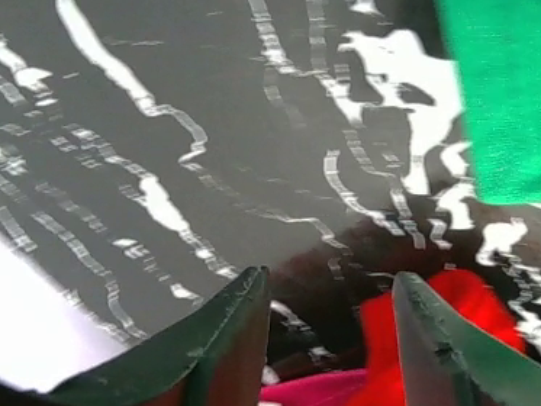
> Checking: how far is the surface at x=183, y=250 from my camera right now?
25.9 centimeters
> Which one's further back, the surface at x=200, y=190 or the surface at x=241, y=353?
the surface at x=200, y=190
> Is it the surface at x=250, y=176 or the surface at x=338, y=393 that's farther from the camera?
the surface at x=338, y=393
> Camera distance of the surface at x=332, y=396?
27.2 centimeters
